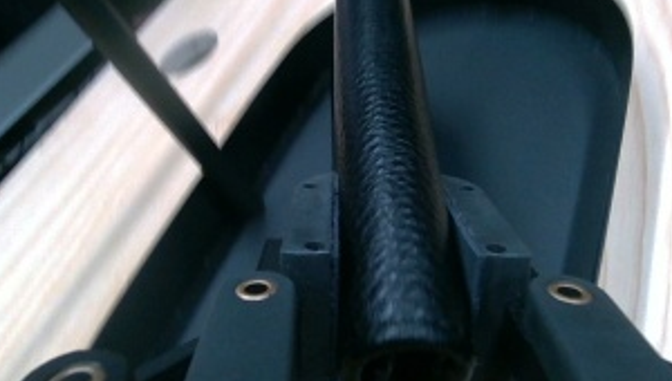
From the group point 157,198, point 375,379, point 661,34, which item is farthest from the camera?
point 157,198

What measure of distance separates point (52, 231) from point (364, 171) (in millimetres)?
253

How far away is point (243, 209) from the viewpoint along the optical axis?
0.720ft

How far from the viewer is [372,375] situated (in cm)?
7.6

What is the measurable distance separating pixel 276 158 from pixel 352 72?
4.61 inches

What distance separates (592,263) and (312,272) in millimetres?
119

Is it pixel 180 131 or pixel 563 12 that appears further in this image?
pixel 563 12

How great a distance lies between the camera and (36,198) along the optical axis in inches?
12.17

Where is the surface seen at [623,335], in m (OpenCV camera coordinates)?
(0.037, 0.019, 0.062)

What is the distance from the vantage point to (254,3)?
37.1 centimetres

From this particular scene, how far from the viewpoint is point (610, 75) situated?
0.668ft

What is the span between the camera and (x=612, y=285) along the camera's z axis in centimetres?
15.2

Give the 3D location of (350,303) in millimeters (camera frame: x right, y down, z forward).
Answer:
(2, 18, 78)

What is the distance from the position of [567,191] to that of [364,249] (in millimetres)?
124

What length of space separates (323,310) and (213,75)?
277 mm

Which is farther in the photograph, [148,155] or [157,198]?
[148,155]

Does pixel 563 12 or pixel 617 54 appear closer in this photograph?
pixel 617 54

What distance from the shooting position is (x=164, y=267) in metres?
0.195

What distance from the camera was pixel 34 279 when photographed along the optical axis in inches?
10.21

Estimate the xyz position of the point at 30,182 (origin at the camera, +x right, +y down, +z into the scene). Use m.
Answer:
(-0.205, -0.005, 0.324)

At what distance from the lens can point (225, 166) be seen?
0.671 feet

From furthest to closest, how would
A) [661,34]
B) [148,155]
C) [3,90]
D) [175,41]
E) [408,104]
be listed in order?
1. [3,90]
2. [175,41]
3. [148,155]
4. [661,34]
5. [408,104]
